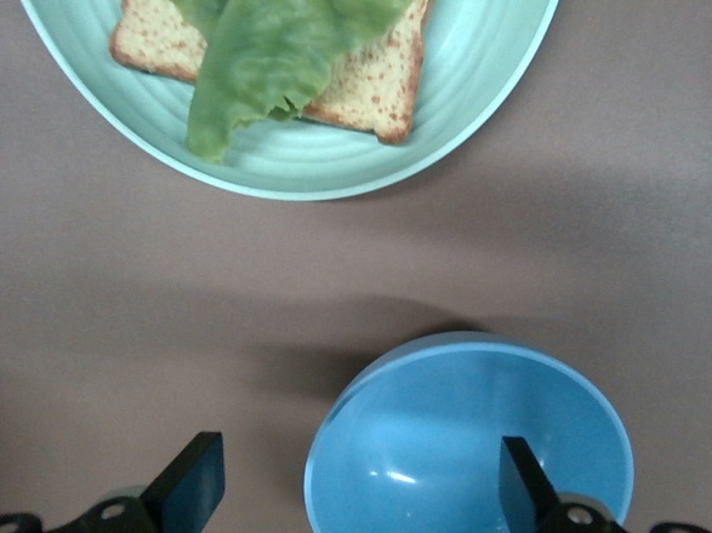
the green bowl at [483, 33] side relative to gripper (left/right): right
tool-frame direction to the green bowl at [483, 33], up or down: up
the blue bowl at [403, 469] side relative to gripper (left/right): right
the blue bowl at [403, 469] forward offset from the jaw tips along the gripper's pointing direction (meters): 0.076
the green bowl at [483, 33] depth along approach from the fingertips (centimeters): 3.6
